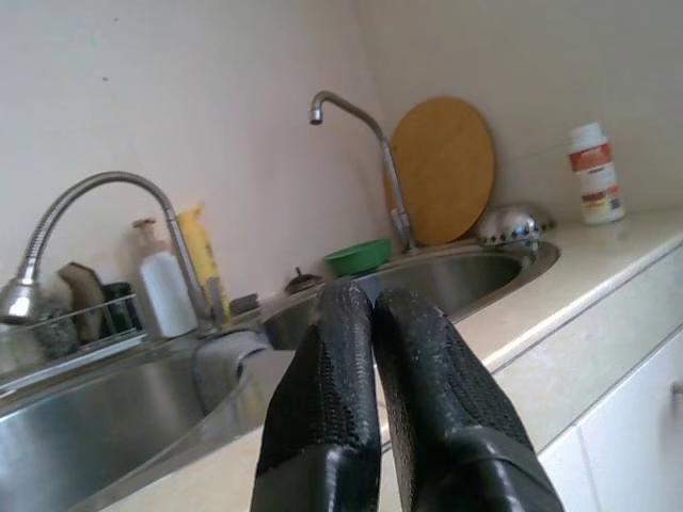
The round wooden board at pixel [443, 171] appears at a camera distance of 33.7 inches.
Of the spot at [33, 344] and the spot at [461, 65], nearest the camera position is the spot at [33, 344].
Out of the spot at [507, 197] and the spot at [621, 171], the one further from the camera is the spot at [507, 197].
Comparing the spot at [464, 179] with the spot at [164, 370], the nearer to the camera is the spot at [164, 370].
